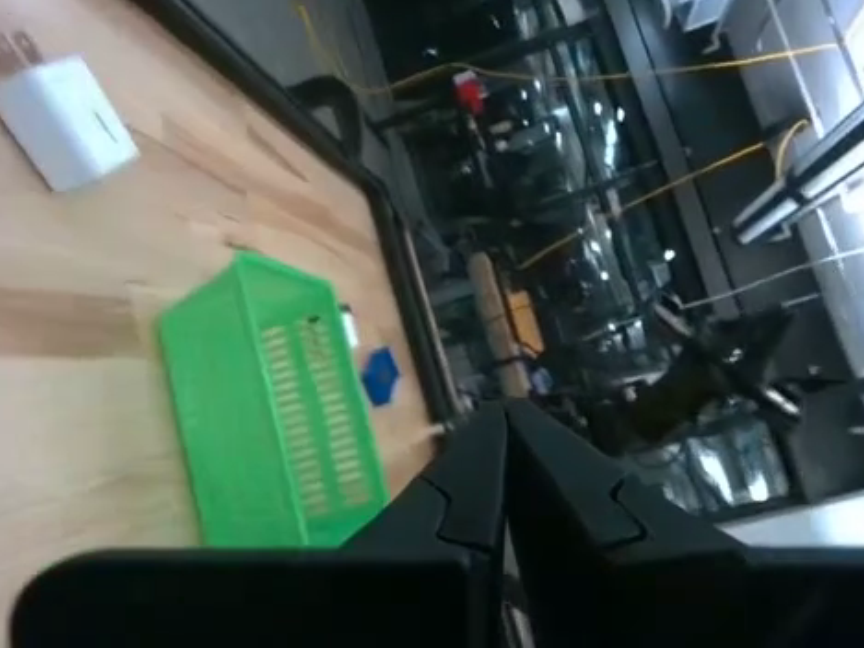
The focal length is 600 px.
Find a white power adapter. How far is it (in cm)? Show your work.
Location: (50, 104)
Edges: (11, 132), (95, 78)
Size in the image = √((95 - 11)² + (132 - 78)²) = 100 px
Real size ≈ 4.1 cm
Depth = focal length · real size / size in the image = 600 · 4.1 / 100 = 24.6 cm
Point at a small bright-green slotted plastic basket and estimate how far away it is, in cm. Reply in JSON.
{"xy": [271, 409], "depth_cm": 26.4}
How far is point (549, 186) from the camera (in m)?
4.643
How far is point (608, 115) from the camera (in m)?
4.657
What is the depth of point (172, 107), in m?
0.370
